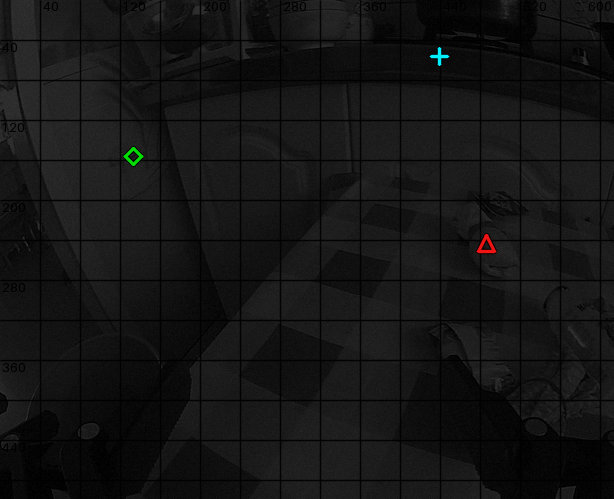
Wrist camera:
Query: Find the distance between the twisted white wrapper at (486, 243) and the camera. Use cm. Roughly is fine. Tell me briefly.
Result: Looks like 26cm.
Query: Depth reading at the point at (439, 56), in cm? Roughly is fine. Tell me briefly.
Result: The point at (439, 56) sits about 33cm away.
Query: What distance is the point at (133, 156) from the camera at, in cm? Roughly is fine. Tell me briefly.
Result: Roughly 65cm from the viewpoint.
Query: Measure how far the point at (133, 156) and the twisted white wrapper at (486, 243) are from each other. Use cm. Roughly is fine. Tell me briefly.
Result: Estimated: 71cm.
